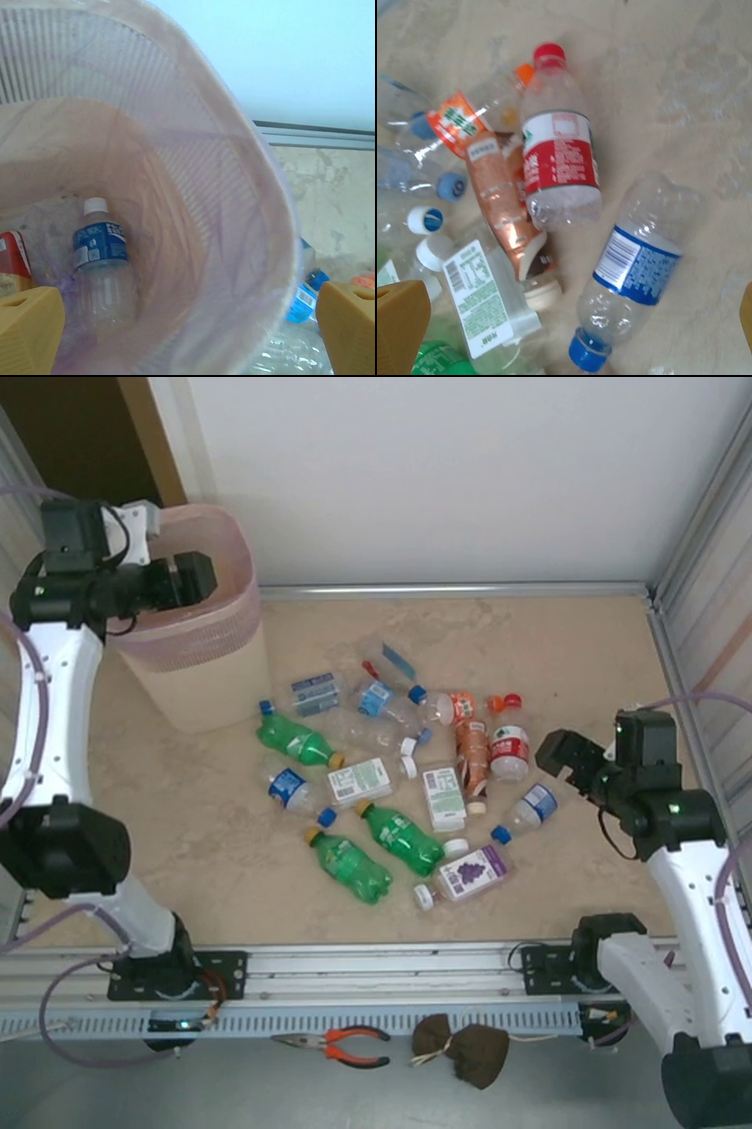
Measured against the claw, the red-labelled bottle seen at column 560, row 149 lies left.
Straight-line range from the fingertips to the white green-labelled bottle seen at column 477, row 304: 22.1 cm.
Horizontally, the orange bottle seen at column 497, row 197 is offset from the gripper to the left.
The forward distance from the fingertips along the gripper's axis to the orange bottle seen at column 497, row 197 is 16.6 cm.
In the gripper's forward direction, the gap from the tips to the red-labelled bottle seen at column 560, row 149 measures 15.9 cm.
